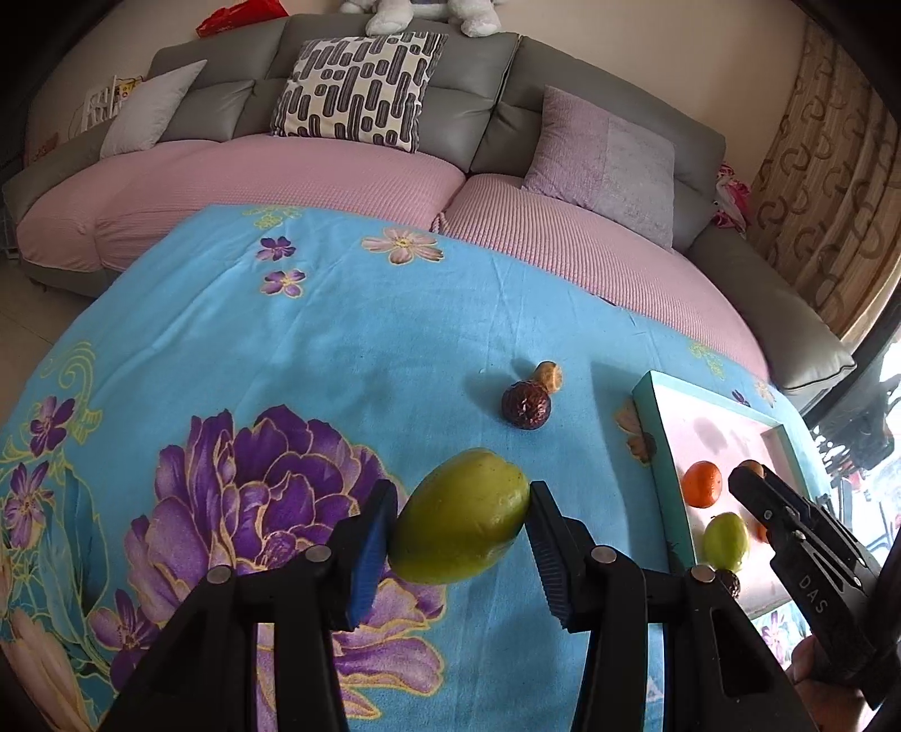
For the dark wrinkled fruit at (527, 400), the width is 33 millimeters.
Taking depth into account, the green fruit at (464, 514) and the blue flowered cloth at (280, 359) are 181 millimeters apart.
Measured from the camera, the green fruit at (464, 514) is 95 millimeters away.
